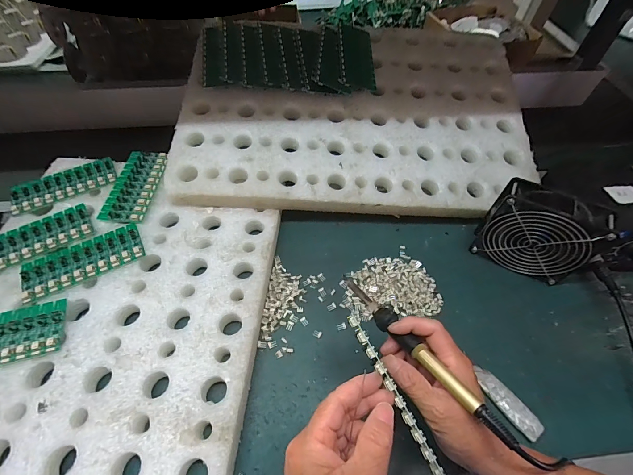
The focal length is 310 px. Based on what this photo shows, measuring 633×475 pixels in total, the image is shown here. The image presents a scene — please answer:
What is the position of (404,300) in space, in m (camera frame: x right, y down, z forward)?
(0.116, 0.082, 0.409)

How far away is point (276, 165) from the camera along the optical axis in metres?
0.450

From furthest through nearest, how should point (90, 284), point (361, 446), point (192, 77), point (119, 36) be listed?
point (119, 36), point (192, 77), point (90, 284), point (361, 446)

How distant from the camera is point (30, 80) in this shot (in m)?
0.699

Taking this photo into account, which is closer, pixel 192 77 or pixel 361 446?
pixel 361 446

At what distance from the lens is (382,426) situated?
21.6 cm

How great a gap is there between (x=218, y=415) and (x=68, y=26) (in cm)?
75.4

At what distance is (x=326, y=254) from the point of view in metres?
0.457

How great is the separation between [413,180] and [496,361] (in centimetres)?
26.0

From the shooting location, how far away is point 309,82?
493mm

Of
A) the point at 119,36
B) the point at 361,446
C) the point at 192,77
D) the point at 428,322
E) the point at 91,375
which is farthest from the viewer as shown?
the point at 119,36

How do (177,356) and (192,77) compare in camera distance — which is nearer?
(177,356)

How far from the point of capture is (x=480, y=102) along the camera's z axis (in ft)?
1.719

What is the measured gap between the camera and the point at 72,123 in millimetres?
661

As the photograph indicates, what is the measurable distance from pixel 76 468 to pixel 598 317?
611 mm

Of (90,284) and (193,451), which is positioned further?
(90,284)

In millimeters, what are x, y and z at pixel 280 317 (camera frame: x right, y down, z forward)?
(-46, 101, 394)

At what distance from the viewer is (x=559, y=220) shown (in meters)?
0.360

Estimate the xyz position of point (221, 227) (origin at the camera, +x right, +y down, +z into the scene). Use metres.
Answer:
(-0.134, -0.014, 0.439)

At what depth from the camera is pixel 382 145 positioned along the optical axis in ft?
1.590

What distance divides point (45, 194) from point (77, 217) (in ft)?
0.226

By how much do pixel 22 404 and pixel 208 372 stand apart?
0.177 metres

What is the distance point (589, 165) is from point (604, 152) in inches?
1.90
